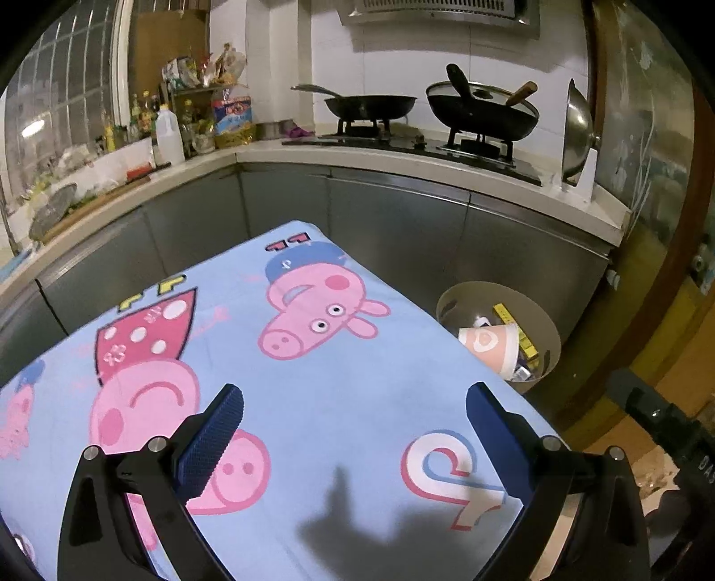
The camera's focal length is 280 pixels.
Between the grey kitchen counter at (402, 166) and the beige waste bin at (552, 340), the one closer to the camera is the beige waste bin.
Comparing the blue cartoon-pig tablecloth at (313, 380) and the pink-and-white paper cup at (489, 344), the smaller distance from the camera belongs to the blue cartoon-pig tablecloth.
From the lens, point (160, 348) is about 29.1 centimeters away.
